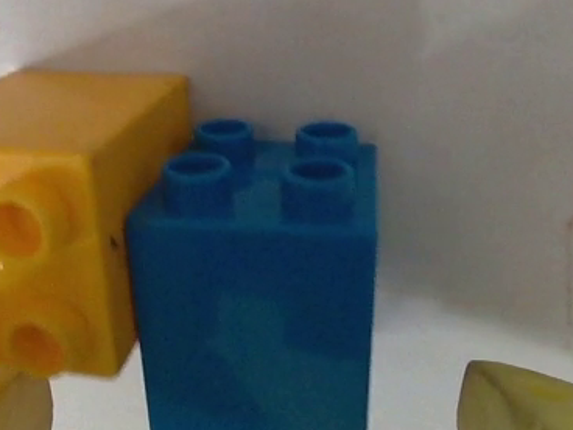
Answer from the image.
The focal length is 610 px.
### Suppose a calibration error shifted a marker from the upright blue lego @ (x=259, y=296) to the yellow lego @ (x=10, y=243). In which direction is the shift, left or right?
Left.

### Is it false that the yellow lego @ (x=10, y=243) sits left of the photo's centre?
No.

